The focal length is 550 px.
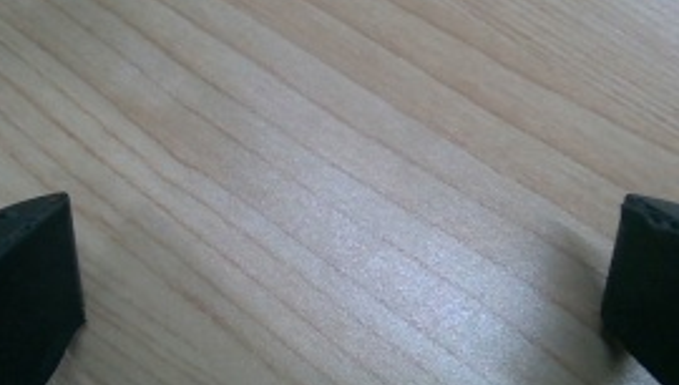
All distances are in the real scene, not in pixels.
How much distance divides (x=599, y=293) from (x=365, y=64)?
6.2 cm

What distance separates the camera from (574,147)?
0.112 metres

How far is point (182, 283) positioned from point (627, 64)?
0.101 m

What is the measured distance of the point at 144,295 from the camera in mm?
96

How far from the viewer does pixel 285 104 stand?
0.111m

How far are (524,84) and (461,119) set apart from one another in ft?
0.053

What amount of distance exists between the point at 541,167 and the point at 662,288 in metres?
0.037

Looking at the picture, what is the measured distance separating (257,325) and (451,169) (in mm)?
47

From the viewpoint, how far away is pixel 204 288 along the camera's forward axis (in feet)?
0.319

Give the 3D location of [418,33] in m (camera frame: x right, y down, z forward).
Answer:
(0.017, -0.034, 0.119)

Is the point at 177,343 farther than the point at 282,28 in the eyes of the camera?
No

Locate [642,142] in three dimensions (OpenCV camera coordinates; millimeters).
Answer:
(60, -10, 114)

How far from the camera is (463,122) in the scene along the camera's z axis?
0.112m

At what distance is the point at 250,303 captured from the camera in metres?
0.097

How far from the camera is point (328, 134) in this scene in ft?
0.358

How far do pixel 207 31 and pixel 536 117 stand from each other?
0.071 m

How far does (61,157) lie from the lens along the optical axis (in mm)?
103

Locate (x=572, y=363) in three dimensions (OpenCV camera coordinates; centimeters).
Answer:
(4.0, 2.9, 9.8)

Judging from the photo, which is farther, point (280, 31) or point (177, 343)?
point (280, 31)

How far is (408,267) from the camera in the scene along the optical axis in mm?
101
